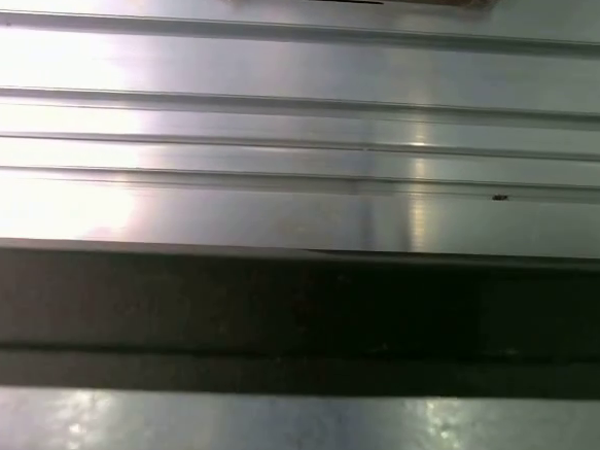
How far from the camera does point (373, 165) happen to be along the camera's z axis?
0.722 feet

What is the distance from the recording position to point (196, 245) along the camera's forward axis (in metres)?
0.214

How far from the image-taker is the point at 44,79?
8.10 inches

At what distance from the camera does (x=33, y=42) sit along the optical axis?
205mm

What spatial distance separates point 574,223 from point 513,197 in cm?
3.8

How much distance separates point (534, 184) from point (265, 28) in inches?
6.65

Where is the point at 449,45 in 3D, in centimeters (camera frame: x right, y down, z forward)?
(8.1, -9.7, 22.1)

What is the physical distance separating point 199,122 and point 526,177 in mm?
179

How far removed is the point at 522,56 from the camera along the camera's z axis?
0.731ft

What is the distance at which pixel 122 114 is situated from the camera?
20.9 centimetres

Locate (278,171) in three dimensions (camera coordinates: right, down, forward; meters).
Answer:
(-0.012, -0.028, 0.217)

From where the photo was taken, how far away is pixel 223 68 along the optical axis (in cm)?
21.1

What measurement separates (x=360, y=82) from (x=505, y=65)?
80mm

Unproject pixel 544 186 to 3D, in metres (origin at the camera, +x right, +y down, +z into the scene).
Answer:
(0.135, -0.021, 0.227)

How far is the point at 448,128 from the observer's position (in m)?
0.220

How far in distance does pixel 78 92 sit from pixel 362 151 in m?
0.152

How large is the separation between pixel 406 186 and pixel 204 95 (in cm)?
11.7

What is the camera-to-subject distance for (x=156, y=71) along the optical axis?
0.687 ft
